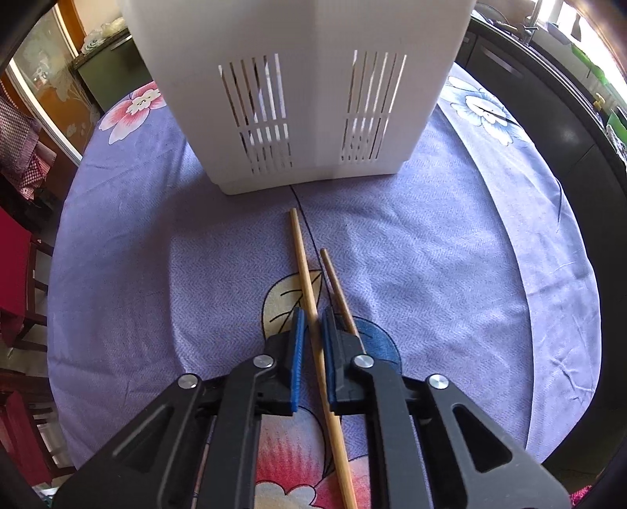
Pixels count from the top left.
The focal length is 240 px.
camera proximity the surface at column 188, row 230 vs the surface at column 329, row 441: The surface at column 329, row 441
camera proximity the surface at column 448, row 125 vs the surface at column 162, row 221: The surface at column 162, row 221
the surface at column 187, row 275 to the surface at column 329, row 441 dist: 13 centimeters
